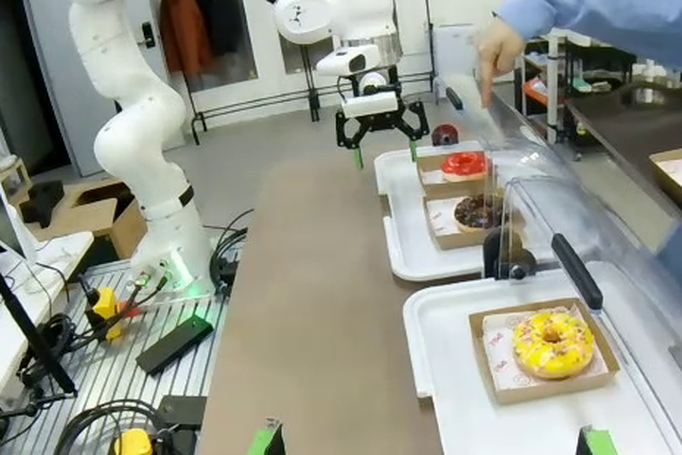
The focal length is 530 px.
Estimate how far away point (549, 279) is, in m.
0.690
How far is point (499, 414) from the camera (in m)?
0.547
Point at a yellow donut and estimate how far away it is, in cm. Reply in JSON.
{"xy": [555, 344], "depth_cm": 57.9}
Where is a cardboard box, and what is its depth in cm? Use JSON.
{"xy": [528, 388], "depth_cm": 54.8}
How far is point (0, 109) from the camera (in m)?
3.180
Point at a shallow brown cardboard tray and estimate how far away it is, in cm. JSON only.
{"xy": [577, 383], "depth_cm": 54.8}
